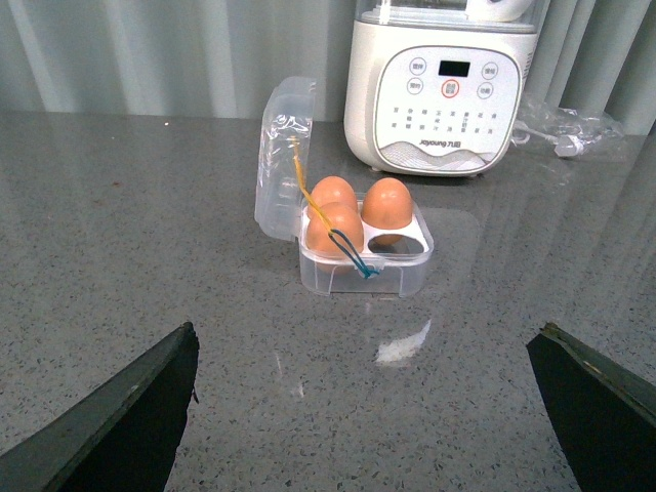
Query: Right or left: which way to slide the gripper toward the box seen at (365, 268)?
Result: right
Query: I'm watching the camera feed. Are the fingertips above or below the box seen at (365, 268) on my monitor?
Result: below
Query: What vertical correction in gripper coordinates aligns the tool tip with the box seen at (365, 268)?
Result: down 3.3 in
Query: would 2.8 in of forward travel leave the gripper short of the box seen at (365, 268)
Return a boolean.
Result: true
